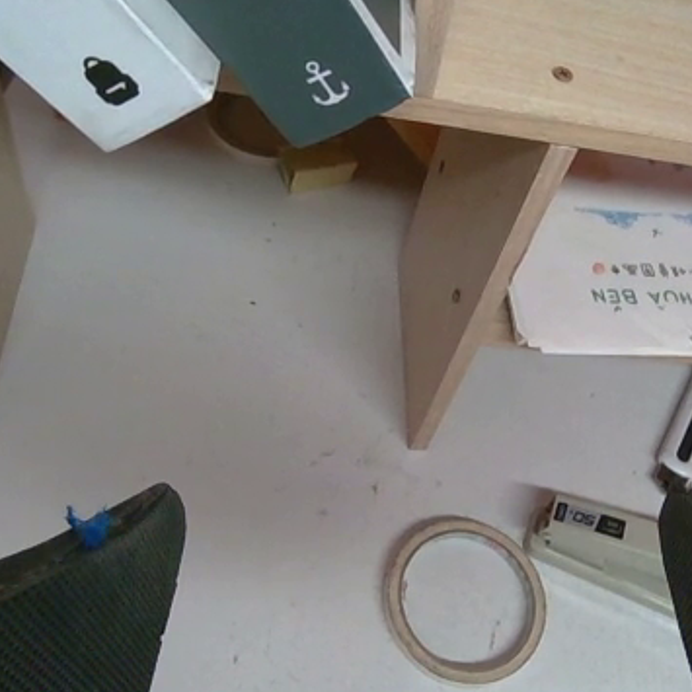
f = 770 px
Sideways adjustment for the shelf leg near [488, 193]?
30 mm to the right.

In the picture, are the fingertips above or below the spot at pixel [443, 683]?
Above.

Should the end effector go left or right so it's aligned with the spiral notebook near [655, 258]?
Right.

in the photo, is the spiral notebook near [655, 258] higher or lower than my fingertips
Higher.

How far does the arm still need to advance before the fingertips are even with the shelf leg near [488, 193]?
About 223 mm.

